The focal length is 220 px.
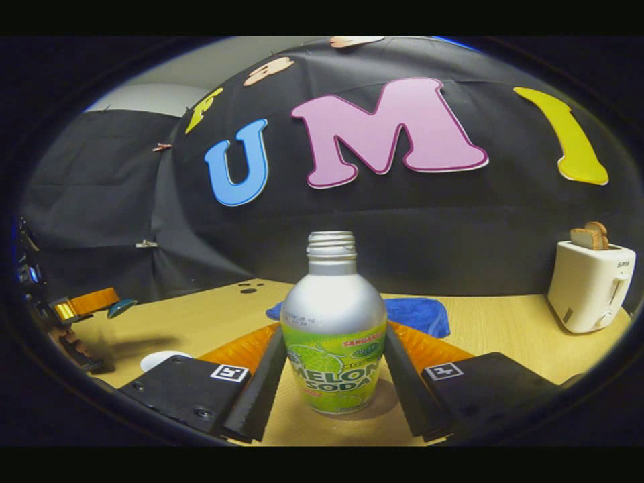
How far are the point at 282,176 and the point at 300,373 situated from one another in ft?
1.683

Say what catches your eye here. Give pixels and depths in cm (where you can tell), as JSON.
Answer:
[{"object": "white toaster", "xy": [587, 284]}, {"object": "wooden table", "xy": [507, 335]}, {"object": "blue cloth", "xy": [416, 314], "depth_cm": 32.3}, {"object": "water bottle", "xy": [334, 335]}]

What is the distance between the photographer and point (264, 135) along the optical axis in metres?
0.512

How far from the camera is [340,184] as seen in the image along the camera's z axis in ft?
1.490

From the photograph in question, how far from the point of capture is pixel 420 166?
14.22 inches

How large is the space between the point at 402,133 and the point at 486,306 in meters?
0.430

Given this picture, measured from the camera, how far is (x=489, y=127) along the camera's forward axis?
0.851 feet

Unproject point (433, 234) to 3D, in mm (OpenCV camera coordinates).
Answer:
(222, -17, 389)

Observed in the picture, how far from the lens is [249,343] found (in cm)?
10.8

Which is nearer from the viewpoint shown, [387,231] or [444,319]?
[444,319]

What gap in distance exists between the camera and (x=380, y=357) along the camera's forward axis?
0.373 ft

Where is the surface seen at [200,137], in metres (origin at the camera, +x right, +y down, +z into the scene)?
(-0.473, -0.457, 0.634)

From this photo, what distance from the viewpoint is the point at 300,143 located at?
1.563 ft

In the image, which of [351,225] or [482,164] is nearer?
[482,164]

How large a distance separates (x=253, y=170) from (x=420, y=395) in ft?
2.029

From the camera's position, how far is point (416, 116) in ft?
1.080

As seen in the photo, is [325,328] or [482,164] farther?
[482,164]

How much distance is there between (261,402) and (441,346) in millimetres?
99
